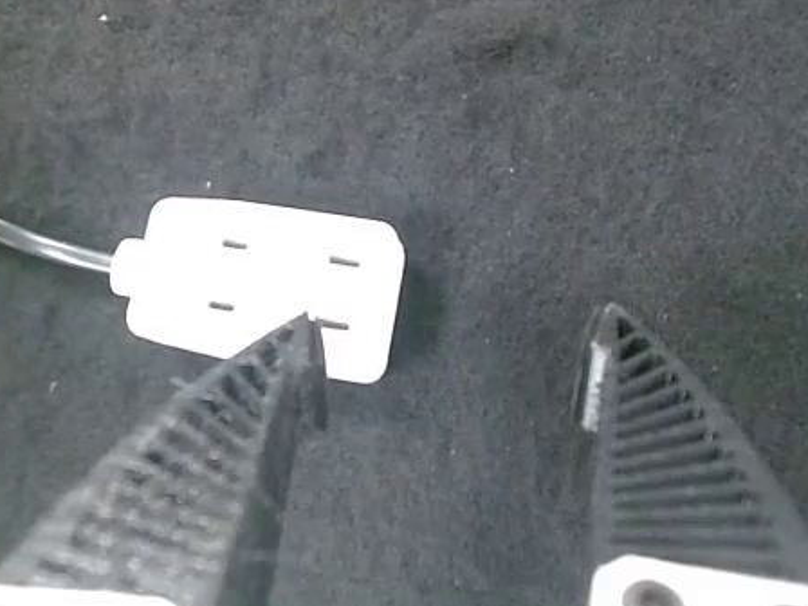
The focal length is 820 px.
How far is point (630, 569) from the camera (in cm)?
7.9
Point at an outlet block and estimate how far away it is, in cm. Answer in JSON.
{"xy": [260, 284], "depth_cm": 15.0}
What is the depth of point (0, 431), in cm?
17.3
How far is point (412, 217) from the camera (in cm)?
17.0
